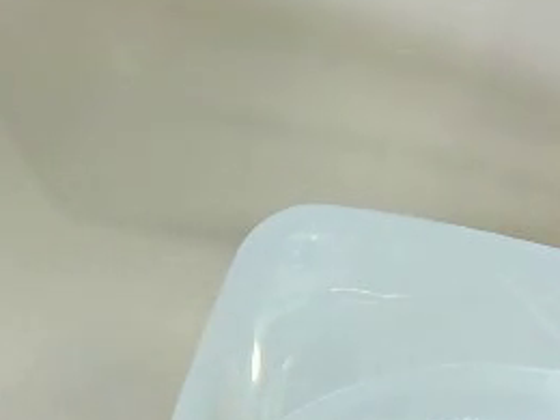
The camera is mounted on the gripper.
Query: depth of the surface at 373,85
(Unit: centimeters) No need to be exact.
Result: 31
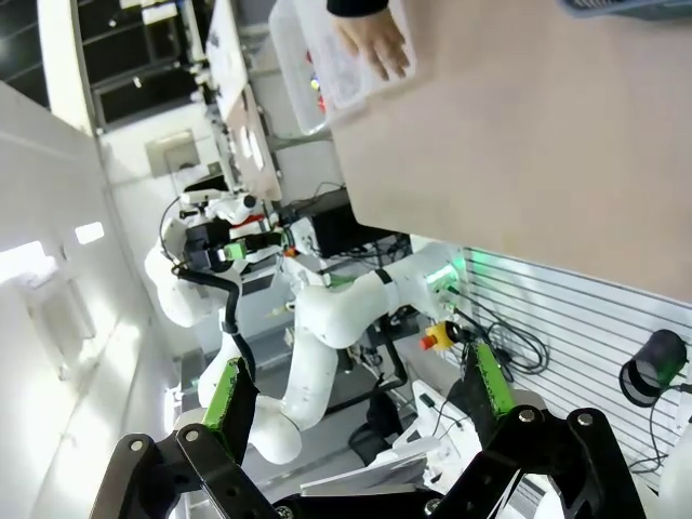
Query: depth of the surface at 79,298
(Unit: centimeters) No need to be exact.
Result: 350
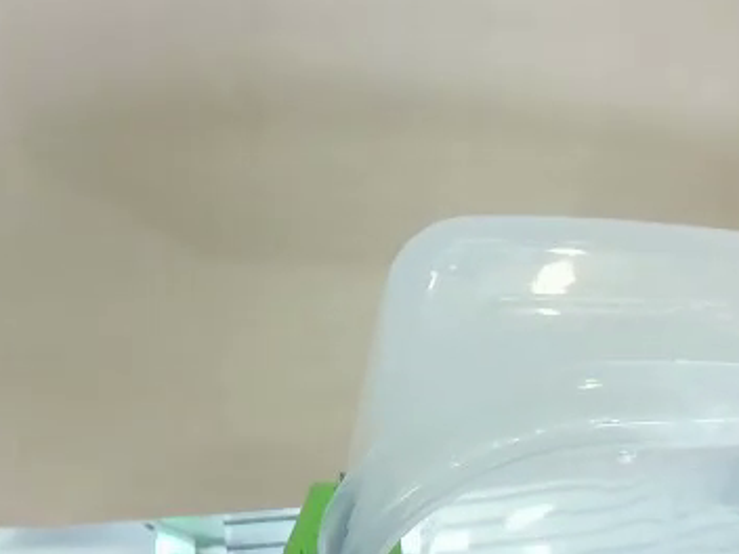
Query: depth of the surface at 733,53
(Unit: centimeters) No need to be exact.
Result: 34
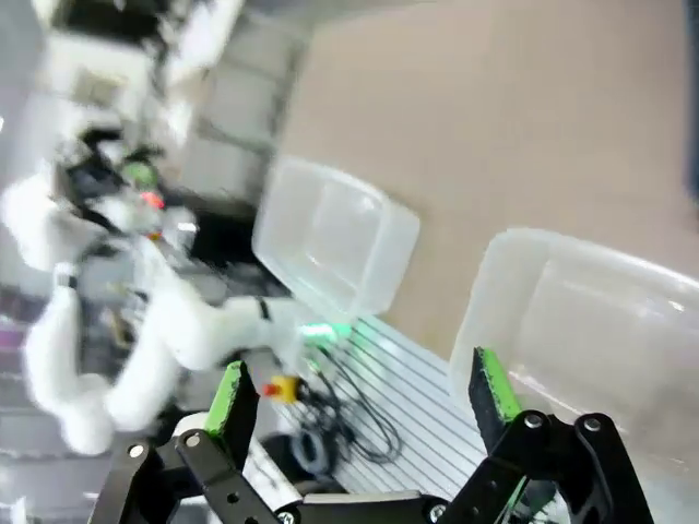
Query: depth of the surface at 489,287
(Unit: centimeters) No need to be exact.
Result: 43
